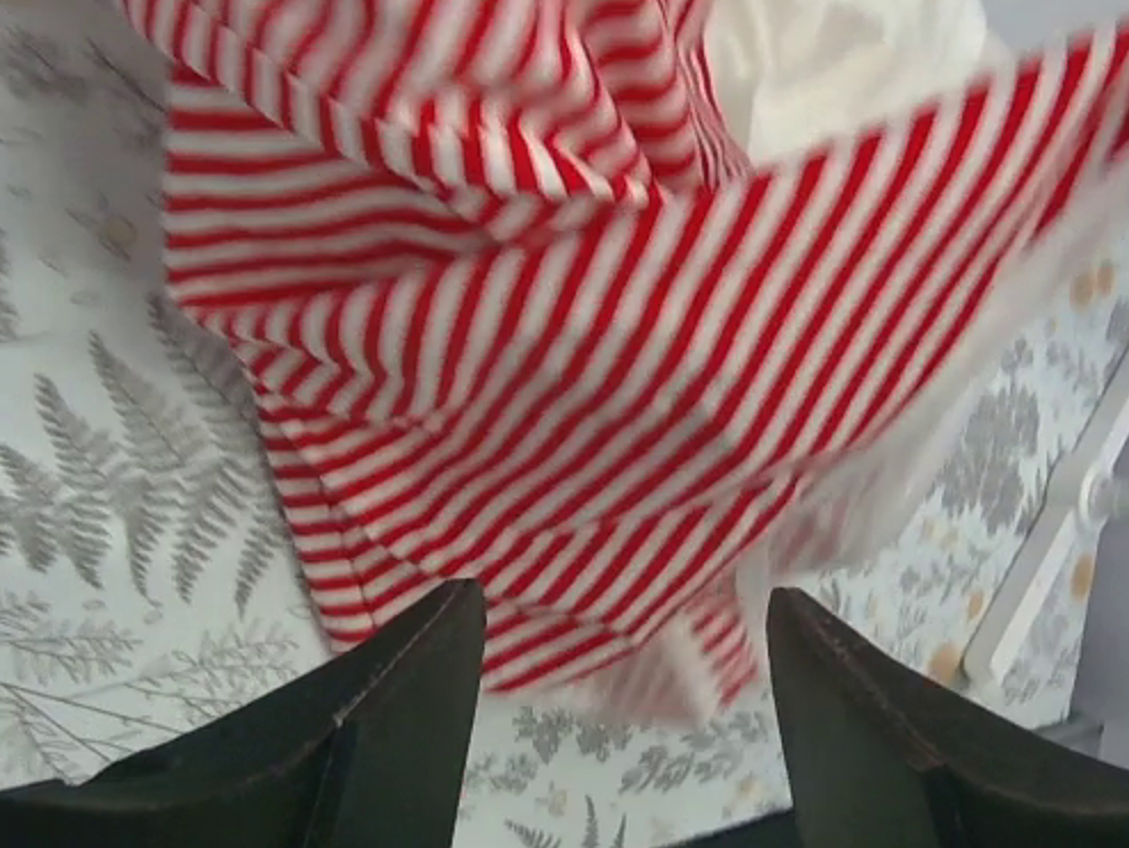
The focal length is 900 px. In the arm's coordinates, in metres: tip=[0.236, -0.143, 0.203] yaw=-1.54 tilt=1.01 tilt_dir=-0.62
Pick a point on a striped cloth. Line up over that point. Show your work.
Striped cloth: at (590, 366)
Where the gripper would land: (230, 493)
Error right in the image ≈ 0.034 m
Error up in the image ≈ 0.040 m
Image right, in the arm's axes = (cos(yaw), sin(yaw)) = (cos(-1.54), sin(-1.54)) = (0.031, -1.000)
Image up, in the arm's axes = (-sin(yaw), cos(yaw)) = (1.000, 0.031)
Move = error right × image right + error up × image up = 0.034 × (0.031, -1.000) + 0.040 × (1.000, 0.031) = (0.041, -0.033) m
Target = tip + move = (0.236, -0.143) + (0.041, -0.033) = (0.277, -0.176) m
Length of the move = √(0.041² + (-0.033)²) = 0.053 m
Lined up to begin with (within 0.02 m)? 0.053 ≥ 0.02, so no
